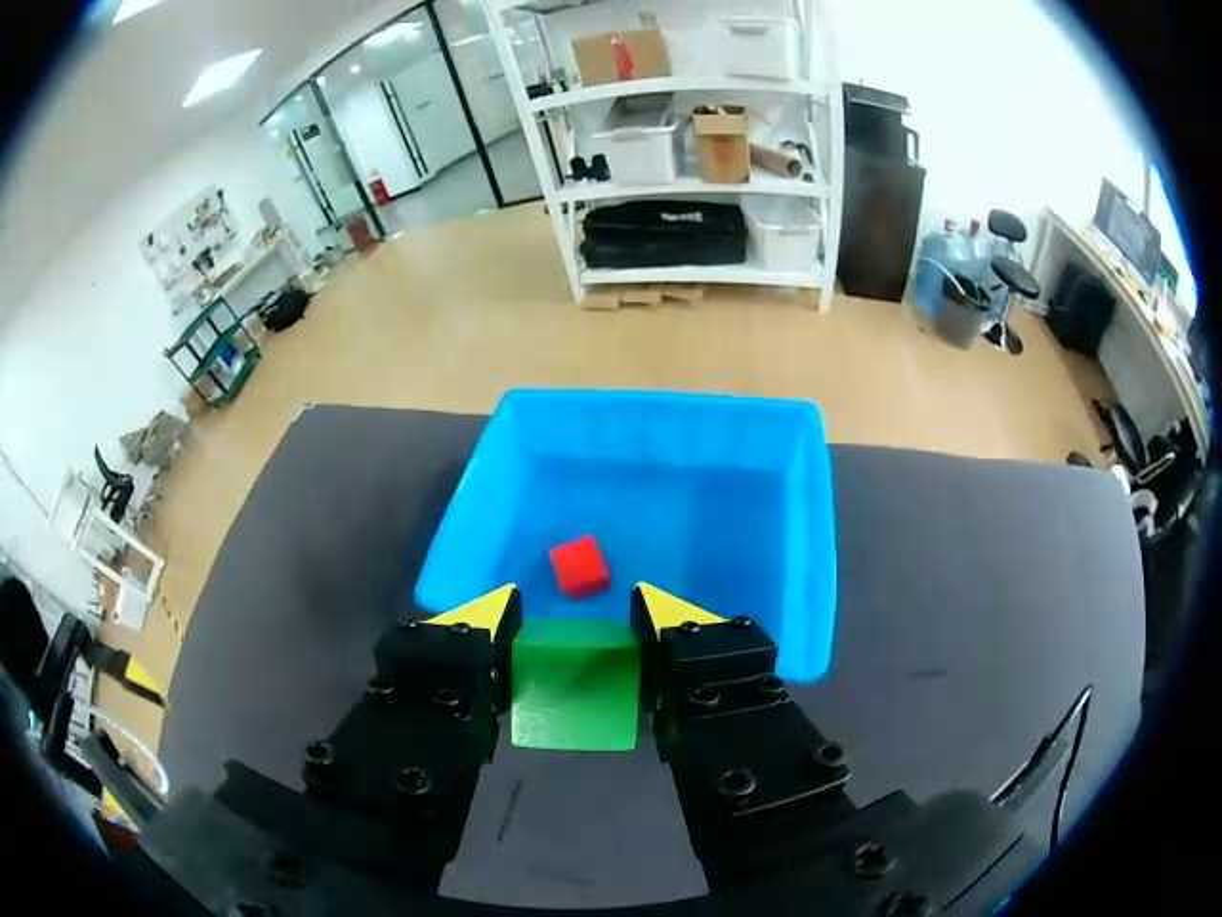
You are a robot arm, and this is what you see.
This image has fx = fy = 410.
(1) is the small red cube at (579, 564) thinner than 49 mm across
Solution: Yes.
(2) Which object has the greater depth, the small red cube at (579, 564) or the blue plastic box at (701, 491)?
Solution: The blue plastic box.
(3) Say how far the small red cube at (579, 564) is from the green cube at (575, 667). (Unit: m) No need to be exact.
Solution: 0.15 m.
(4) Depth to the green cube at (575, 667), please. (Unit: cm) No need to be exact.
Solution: 9 cm.
